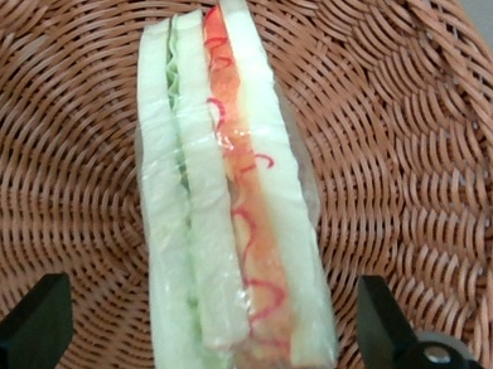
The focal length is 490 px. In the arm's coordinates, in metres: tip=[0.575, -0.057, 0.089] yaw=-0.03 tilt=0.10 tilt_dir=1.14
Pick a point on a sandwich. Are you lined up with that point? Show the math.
Sandwich: pixel (227, 222)
Where the gripper would land: (218, 283)
Offset right in the image ≈ 0.004 m
Offset up in the image ≈ 0.027 m
Image right, in the arm's axes = (cos(yaw), sin(yaw)) = (cos(-0.03), sin(-0.03)) = (1.000, -0.030)
Image up, in the arm's axes = (-sin(yaw), cos(yaw)) = (0.030, 1.000)
Move = offset right * image right + offset up * image up = 0.004 * (1.000, -0.030) + 0.027 * (0.030, 1.000) = (0.005, 0.027) m
New position = tip + move = (0.575, -0.057) + (0.005, 0.027) = (0.580, -0.030) m
Length of the move = sqrt(0.005^2 + 0.027^2) = 0.027 m
Lined up (within 0.02 m)? 0.027 >= 0.02, so no
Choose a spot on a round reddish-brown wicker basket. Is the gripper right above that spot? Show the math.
Round reddish-brown wicker basket: pixel (402, 108)
Where the gripper would land: (218, 283)
Offset right in the image ≈ 0.085 m
Offset up in the image ≈ 0.056 m
Image right, in the arm's axes = (cos(yaw), sin(yaw)) = (cos(-0.03), sin(-0.03)) = (1.000, -0.030)
Image up, in the arm's axes = (-sin(yaw), cos(yaw)) = (0.030, 1.000)
Move = offset right * image right + offset up * image up = 0.085 * (1.000, -0.030) + 0.056 * (0.030, 1.000) = (0.087, 0.053) m
New position = tip + move = (0.575, -0.057) + (0.087, 0.053) = (0.662, -0.004) m
Length of the move = sqrt(0.087^2 + 0.053^2) = 0.102 m
Lined up (within 0.02 m)? 0.102 >= 0.02, so no
